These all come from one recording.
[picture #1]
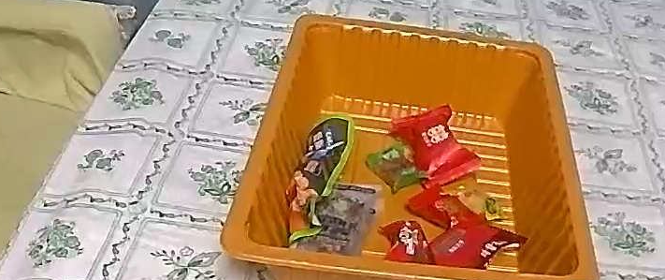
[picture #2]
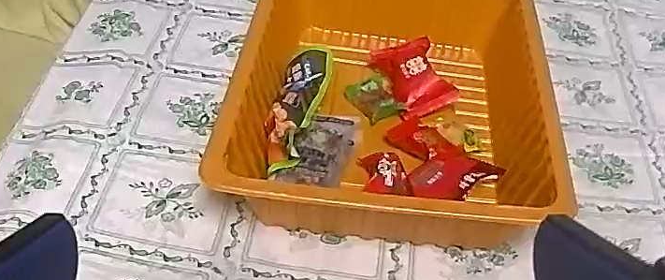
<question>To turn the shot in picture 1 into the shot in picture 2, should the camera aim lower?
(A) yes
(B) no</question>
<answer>A</answer>
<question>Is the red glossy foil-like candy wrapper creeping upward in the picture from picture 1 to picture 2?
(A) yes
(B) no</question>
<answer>A</answer>
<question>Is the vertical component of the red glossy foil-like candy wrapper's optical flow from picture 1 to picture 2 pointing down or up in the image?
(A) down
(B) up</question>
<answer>B</answer>
